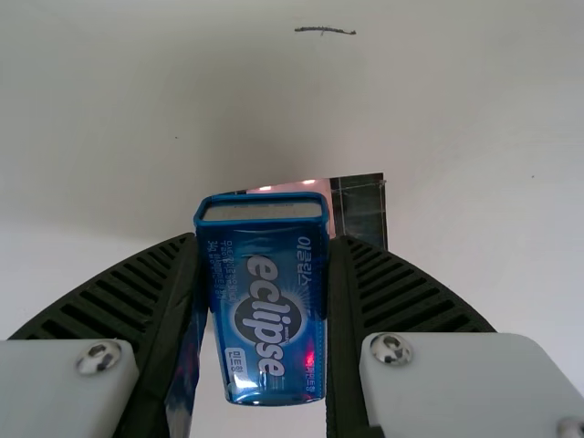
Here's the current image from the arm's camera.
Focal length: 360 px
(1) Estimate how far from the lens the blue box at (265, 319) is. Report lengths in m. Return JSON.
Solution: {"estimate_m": 0.117}
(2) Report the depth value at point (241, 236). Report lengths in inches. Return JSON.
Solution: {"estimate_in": 4.2}
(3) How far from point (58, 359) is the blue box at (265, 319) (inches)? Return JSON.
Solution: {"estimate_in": 2.5}
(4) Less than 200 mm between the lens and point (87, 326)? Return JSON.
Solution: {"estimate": true}
